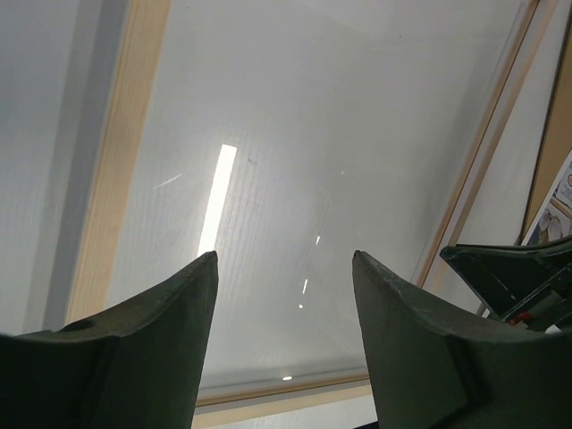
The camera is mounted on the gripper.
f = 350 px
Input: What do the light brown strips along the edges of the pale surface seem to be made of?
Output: Wood
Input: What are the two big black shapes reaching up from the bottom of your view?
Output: Your gripper's fingers
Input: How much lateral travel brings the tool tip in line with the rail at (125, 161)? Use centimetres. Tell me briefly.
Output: It's 9.2 cm left.
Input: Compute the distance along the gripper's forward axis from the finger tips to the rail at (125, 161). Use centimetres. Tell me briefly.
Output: Roughly 7.1 cm ahead of the tips.
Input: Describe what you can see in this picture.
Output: Two dark gripper fingers are held over a pale, smooth surface edged with light brown strips, with a bright white streak on it and some dark equipment at the right.
